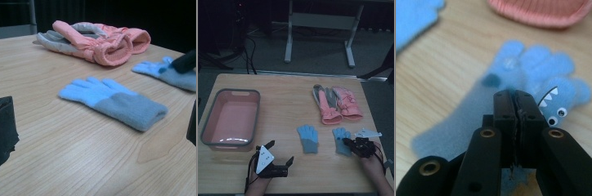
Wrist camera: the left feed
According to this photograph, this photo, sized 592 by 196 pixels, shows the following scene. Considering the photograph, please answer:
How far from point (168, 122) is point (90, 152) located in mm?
104

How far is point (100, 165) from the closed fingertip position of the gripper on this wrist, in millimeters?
66

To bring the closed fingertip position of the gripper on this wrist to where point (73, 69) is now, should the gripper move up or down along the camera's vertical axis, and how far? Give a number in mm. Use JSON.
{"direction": "up", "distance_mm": 58}

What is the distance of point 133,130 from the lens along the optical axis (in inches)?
7.71

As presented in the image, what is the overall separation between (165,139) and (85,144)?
0.083 metres

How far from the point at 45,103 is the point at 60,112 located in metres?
0.029

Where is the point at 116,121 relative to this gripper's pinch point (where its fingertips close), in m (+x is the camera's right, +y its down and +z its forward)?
(0.019, 0.020, 0.094)

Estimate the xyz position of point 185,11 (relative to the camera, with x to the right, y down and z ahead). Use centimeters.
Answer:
(30.3, -29.9, 63.4)

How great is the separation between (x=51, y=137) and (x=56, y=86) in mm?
105

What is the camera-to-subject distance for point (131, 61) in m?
0.377

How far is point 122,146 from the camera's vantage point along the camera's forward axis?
0.572ft

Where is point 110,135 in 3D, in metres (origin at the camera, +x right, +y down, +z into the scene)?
(0.013, 0.039, 0.186)

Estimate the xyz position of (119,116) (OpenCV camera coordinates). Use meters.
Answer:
(0.024, 0.021, 0.200)

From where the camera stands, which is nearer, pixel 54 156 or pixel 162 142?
pixel 54 156

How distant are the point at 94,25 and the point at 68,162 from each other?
1.114 feet

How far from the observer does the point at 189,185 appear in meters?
0.147

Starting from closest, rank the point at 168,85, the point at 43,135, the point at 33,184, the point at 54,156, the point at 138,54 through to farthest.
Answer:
the point at 33,184, the point at 54,156, the point at 43,135, the point at 168,85, the point at 138,54

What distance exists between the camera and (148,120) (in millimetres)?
190

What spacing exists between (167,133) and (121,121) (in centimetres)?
4.9

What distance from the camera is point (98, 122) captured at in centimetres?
20.1

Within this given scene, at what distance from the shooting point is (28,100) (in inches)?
8.85

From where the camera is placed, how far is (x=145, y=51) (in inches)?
17.88

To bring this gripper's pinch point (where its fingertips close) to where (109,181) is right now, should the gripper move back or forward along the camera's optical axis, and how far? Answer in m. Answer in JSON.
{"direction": "forward", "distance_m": 0.028}

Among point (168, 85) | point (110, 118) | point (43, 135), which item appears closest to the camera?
point (43, 135)

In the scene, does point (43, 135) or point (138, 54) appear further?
point (138, 54)

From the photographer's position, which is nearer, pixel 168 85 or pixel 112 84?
pixel 112 84

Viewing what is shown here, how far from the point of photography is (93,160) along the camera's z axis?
15.7cm
